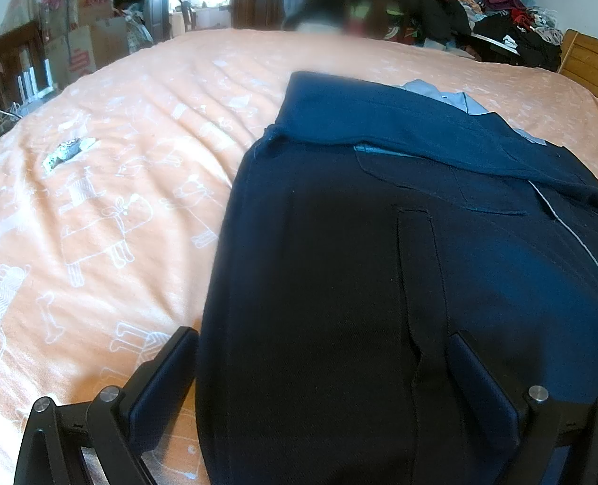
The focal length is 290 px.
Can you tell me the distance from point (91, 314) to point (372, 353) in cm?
12.4

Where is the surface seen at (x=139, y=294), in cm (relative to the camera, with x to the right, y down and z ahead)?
(-7.5, 2.3, 12.0)

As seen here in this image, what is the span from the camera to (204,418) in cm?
8.3

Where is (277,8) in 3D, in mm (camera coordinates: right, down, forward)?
(-178, -1510, 1451)

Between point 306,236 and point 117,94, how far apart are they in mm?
431

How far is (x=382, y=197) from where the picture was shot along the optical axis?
179mm

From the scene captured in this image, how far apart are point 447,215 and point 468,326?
8.2 cm

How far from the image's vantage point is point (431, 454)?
0.070 m

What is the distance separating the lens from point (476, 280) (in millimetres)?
132

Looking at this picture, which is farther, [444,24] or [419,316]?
[444,24]

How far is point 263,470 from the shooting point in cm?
6.9

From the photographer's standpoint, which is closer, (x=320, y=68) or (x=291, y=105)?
(x=291, y=105)

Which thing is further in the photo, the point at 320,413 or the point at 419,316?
the point at 419,316

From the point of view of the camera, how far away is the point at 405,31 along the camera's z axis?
4.222ft

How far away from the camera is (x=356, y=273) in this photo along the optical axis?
13.4 cm

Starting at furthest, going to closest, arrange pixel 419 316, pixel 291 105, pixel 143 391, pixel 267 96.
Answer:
pixel 267 96, pixel 291 105, pixel 419 316, pixel 143 391

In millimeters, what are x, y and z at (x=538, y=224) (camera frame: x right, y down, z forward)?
(182, -15, 169)

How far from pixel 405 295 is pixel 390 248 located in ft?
0.098

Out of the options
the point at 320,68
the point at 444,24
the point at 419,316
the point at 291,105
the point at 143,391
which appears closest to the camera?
the point at 143,391

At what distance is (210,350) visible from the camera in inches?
4.00

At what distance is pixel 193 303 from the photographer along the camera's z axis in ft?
0.411

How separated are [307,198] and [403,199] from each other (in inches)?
2.42

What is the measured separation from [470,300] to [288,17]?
72.75 inches
